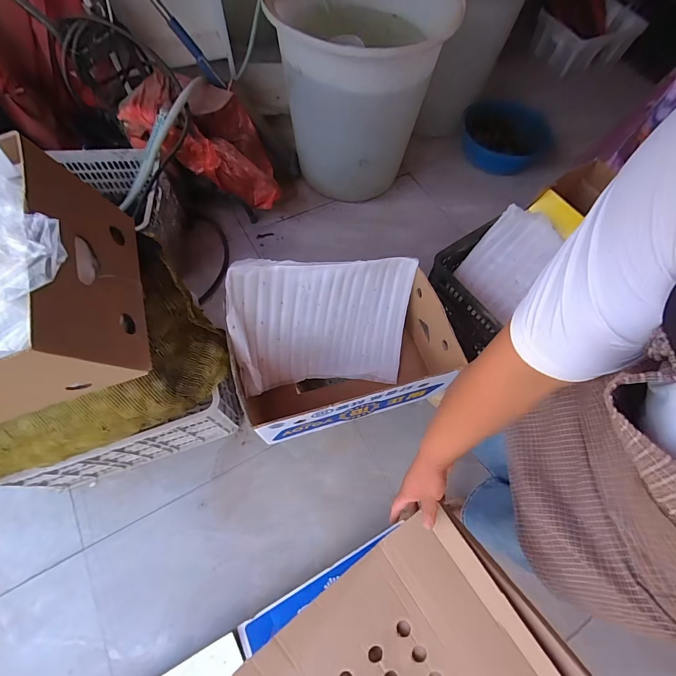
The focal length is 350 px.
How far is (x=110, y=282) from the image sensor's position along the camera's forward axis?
567 millimetres

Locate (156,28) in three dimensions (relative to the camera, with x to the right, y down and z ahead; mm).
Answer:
(-1032, -1762, 1966)

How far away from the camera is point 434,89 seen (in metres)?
1.565

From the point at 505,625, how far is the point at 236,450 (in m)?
0.840

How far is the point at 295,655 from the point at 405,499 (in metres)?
0.263

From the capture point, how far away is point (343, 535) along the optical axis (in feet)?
3.294

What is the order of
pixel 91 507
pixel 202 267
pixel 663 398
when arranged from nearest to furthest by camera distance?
pixel 663 398 < pixel 91 507 < pixel 202 267

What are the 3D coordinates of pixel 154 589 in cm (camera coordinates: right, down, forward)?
(-50.6, 69.3, 95.1)

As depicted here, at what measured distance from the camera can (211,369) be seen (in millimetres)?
835

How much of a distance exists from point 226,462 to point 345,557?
17.92 inches

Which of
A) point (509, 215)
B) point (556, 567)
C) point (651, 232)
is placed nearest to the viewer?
point (651, 232)

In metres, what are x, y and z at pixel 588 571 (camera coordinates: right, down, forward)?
(0.366, 0.340, 0.504)

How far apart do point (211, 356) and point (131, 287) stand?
0.261m

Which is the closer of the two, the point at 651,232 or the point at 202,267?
the point at 651,232

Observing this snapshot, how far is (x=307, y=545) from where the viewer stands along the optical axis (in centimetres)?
99.5

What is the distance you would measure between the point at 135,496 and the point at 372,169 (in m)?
1.831

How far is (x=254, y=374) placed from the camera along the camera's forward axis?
886 millimetres

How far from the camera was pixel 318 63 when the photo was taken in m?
1.353

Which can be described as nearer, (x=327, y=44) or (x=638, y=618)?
(x=638, y=618)

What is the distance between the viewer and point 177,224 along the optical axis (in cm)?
151.9

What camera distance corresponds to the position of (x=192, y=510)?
103.0cm

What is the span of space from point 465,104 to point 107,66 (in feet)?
6.515

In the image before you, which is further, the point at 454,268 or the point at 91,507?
the point at 454,268
